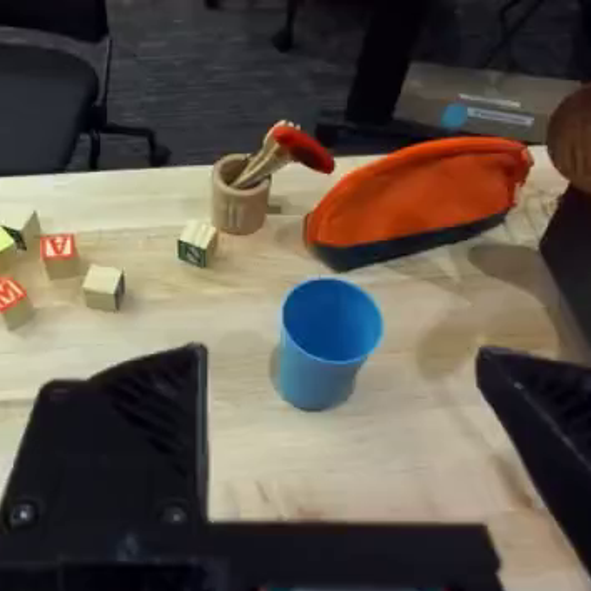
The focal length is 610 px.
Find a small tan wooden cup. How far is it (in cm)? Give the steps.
Position in the image: (237, 206)
Opposite edges: (212, 194), (269, 194)
Apparent span = 269 - 212 = 57 px
Real span ≈ 5.6 cm
Distance from the camera = focal length × real span / apparent span = 610 × 5.6 / 57 = 59.9 cm
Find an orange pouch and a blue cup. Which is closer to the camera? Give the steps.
Orange pouch: pixel (431, 194), depth ≈ 58.6 cm
Blue cup: pixel (331, 314), depth ≈ 49.5 cm
Compare the depths: 49.5 < 58.6
Closer to the camera: blue cup
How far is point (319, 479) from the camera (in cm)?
48.7
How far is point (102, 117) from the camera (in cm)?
151.9
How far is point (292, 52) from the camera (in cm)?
228.1
